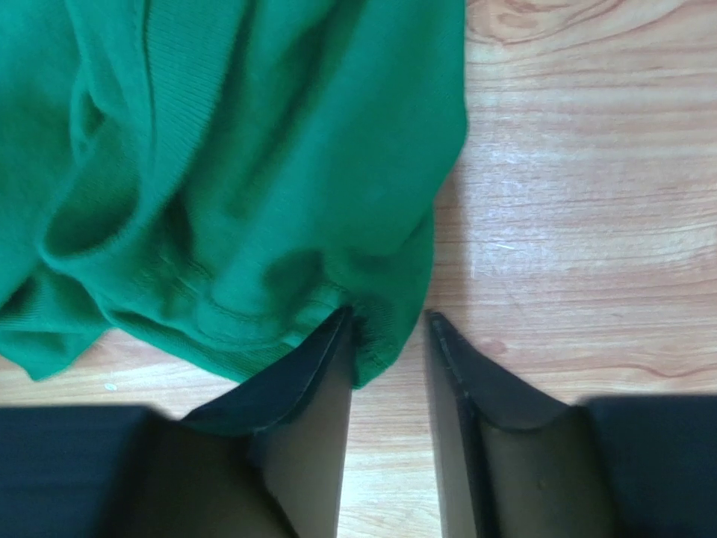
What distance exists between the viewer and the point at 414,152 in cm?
13.2

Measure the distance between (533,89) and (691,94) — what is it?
0.141 ft

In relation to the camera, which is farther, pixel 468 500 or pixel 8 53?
pixel 8 53

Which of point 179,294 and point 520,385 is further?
point 179,294

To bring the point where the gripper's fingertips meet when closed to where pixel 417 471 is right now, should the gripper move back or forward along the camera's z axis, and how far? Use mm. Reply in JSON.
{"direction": "forward", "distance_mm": 25}

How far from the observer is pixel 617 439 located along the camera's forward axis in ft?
0.102

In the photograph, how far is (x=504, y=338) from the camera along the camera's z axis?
0.503 ft

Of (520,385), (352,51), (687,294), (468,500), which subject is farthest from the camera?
(687,294)

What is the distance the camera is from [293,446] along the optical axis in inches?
2.40

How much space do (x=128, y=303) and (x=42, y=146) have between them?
0.170 feet

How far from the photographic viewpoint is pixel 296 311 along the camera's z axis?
0.152 metres

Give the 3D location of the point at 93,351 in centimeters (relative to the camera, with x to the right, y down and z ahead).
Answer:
(-9.0, 2.8, 17.0)

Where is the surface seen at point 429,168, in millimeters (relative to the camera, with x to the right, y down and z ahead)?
(20, -28, 134)

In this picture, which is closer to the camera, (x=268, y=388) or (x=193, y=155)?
(x=268, y=388)

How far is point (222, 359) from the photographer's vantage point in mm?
160

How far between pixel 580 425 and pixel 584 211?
119mm

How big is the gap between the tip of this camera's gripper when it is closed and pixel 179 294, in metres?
0.066

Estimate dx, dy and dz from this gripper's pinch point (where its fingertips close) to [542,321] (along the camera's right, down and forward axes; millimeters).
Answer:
(49, 0, 1)

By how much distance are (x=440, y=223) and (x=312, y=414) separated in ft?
0.273

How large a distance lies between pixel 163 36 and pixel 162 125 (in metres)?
0.022

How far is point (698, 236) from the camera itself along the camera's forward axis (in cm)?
13.6

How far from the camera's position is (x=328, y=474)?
89 millimetres

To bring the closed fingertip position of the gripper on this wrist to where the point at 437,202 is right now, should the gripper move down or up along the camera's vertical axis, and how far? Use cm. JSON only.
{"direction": "up", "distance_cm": 3.6}

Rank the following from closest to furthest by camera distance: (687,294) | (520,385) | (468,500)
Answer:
(468,500) < (520,385) < (687,294)

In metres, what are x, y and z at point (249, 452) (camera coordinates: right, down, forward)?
(-0.010, 0.017, 0.046)

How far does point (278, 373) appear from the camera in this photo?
0.095 m

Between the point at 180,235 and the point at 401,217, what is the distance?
68 millimetres
